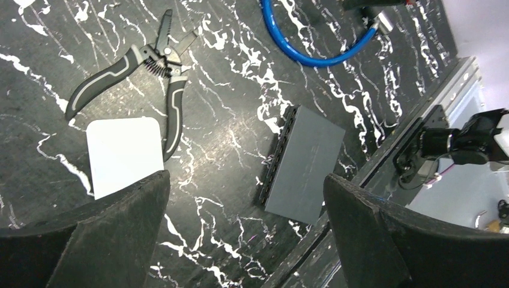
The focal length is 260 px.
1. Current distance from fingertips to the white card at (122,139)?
17.8 cm in a straight line.
